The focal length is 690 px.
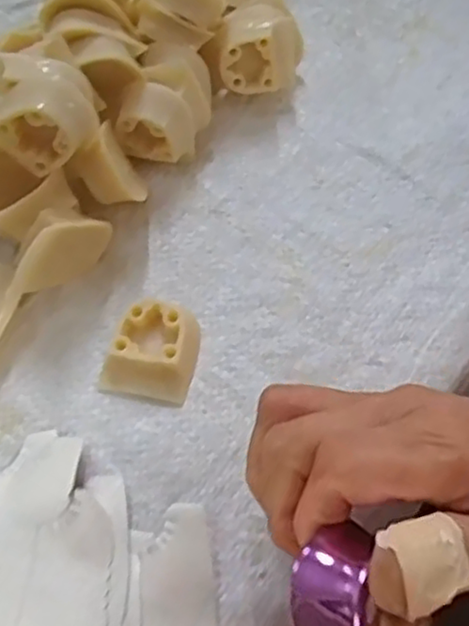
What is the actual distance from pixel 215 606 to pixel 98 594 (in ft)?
0.139

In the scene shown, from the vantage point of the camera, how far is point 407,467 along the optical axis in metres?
0.195

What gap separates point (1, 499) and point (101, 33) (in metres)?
0.209

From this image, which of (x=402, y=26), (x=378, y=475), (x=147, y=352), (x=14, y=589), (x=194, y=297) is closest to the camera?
(x=378, y=475)

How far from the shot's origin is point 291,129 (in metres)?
0.377

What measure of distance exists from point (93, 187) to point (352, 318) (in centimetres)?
13.4

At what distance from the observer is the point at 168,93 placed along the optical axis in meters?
0.330

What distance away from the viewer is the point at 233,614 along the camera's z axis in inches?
10.37

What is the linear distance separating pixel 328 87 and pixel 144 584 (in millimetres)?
277

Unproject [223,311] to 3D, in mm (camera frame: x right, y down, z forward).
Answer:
(-5, -1, 325)

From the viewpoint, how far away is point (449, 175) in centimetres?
36.0

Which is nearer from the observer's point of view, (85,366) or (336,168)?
(85,366)

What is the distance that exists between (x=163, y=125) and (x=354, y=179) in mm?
104

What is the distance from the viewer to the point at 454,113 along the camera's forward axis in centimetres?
38.2

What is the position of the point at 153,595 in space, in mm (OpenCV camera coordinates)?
(-29, 101, 262)

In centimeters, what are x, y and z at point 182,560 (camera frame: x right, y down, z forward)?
(-1.9, 9.1, 26.5)

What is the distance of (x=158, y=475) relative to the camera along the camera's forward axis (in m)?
0.287

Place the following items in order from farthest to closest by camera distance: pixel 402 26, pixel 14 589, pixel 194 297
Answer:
1. pixel 402 26
2. pixel 194 297
3. pixel 14 589

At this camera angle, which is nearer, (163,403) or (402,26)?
(163,403)

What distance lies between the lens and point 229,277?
33.3 centimetres

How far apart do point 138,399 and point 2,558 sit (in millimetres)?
78

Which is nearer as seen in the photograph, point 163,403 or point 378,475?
point 378,475

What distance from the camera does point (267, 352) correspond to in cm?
31.4
